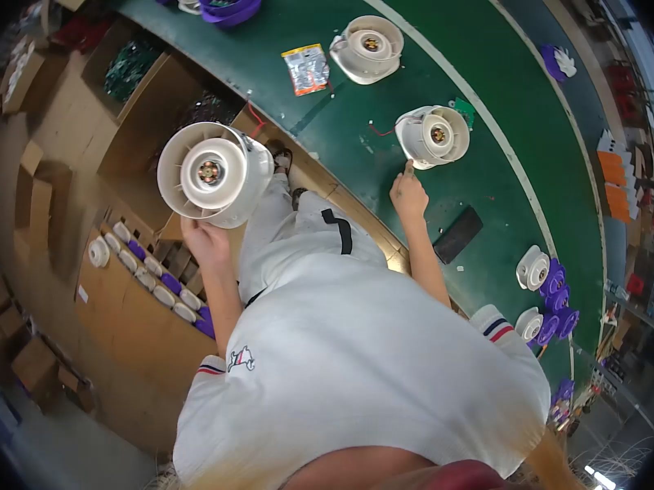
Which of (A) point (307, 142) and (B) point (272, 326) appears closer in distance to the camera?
(B) point (272, 326)

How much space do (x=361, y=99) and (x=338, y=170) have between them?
0.17 m

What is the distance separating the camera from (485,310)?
0.26 m

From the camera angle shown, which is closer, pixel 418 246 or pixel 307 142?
pixel 418 246

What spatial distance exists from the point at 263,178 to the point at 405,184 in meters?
0.29

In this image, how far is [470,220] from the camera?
1.904 ft

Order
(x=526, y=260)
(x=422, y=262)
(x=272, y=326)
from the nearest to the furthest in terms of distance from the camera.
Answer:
(x=272, y=326) → (x=422, y=262) → (x=526, y=260)

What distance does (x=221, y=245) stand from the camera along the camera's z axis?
13.53 inches

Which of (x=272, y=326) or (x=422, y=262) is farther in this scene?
(x=422, y=262)

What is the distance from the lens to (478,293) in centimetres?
65.6

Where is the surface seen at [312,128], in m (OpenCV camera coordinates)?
(-0.030, -0.247, 0.490)

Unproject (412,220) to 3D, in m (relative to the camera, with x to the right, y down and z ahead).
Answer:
(0.160, -0.045, 0.449)

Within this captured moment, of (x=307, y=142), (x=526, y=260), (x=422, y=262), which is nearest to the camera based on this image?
(x=422, y=262)

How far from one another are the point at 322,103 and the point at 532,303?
983 millimetres

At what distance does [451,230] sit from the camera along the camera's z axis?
22.87 inches

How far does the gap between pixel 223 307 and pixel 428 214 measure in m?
0.49

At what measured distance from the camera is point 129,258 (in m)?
0.99

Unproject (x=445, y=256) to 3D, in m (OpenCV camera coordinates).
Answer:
(0.309, 0.031, 0.602)

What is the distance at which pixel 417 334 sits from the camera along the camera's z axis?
182 mm

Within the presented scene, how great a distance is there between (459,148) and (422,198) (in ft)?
0.55

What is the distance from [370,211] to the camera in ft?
1.81

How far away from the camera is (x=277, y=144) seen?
1.08 m

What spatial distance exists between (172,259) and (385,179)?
1179 millimetres
